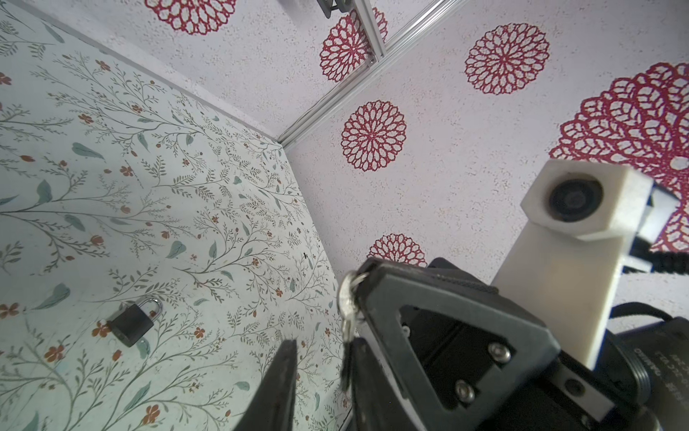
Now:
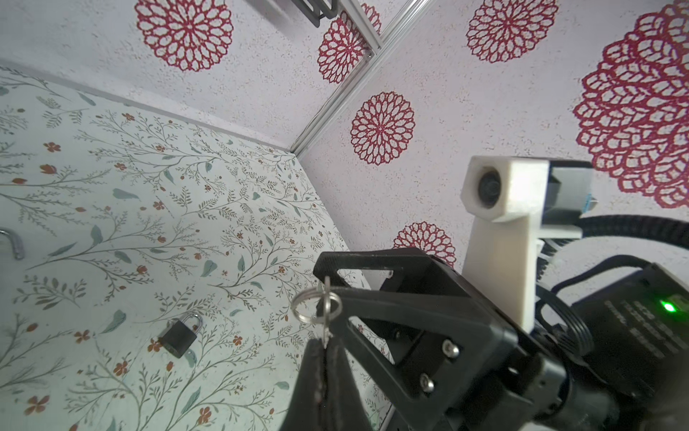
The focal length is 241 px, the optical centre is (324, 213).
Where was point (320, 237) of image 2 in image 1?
[298, 234]
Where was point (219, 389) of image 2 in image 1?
[172, 385]
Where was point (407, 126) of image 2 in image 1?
[398, 138]
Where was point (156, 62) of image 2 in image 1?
[145, 12]
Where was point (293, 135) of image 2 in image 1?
[283, 125]
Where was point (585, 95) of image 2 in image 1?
[561, 140]
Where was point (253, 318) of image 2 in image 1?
[219, 310]
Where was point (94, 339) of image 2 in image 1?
[24, 315]
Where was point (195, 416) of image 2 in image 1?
[140, 414]
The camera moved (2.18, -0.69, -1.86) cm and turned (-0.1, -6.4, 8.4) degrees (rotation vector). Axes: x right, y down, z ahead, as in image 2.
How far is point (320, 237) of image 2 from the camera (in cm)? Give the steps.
Match in image 1: (298, 234)
Lens distortion: small
With the camera's turn undone = (298, 234) rotated by (0.1, 6.4, -8.4) degrees = (328, 235)
Shift in x = 328 − 320 = 8 px, too small to triangulate
Depth ≈ 67.1 cm
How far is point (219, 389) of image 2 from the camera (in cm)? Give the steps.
Match in image 1: (172, 385)
Lens distortion: small, but non-square pixels can throw off triangulation
Depth ≈ 30.8 cm
